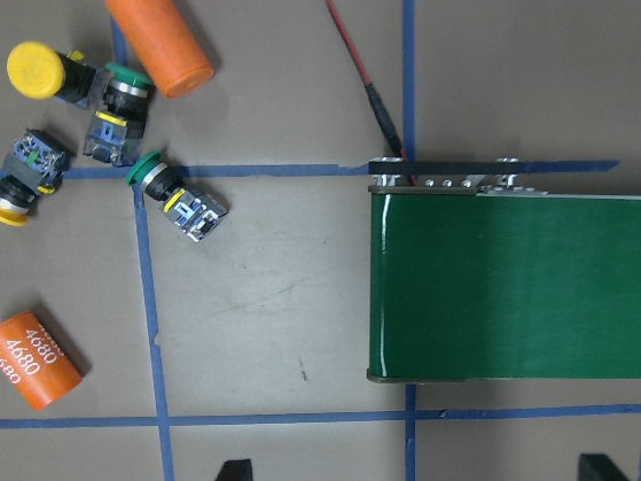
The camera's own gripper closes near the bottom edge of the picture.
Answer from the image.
The cylinder @ (154,28): how far above or below the gripper axis, as the wrist camera sees it? [millimetres] 218 mm up
Give the depth of the cylinder @ (154,28) relative to the camera. [millimetres] 403 mm
how much do we shift the wrist sideways to center the fingers on the cylinder @ (154,28)
[millimetres] 178 mm left
